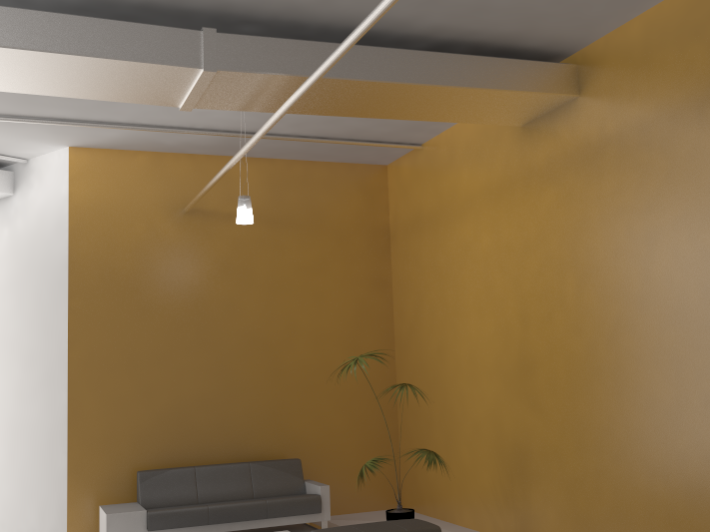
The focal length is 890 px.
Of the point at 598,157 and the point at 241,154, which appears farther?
the point at 241,154

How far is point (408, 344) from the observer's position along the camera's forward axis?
11193 millimetres

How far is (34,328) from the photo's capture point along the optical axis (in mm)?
10634

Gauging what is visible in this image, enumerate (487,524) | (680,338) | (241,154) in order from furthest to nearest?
(487,524), (241,154), (680,338)

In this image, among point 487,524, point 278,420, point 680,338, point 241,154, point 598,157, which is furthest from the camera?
point 278,420

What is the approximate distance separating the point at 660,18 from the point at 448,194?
12.4 ft

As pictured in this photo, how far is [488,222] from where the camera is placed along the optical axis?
9.31 m

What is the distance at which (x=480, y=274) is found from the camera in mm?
9458

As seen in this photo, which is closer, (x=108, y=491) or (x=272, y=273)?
(x=108, y=491)

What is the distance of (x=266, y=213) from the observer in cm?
1121

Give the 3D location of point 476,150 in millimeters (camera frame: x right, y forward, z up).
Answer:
(1325, 9569, 1259)

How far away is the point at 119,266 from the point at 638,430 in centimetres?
626

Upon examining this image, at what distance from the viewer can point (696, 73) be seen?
6.43 m

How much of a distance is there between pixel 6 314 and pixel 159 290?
2019mm

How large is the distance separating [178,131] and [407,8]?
3852 millimetres

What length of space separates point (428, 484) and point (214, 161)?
15.6 ft

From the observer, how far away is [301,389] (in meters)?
11.1

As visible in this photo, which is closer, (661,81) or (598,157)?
(661,81)

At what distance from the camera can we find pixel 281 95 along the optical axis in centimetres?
732

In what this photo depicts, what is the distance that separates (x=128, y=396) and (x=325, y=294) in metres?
2.70

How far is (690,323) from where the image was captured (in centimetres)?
647

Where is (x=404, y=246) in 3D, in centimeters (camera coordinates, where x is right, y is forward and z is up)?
(64, 1133, 26)

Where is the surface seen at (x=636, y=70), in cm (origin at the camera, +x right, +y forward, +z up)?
(228, 707, 158)
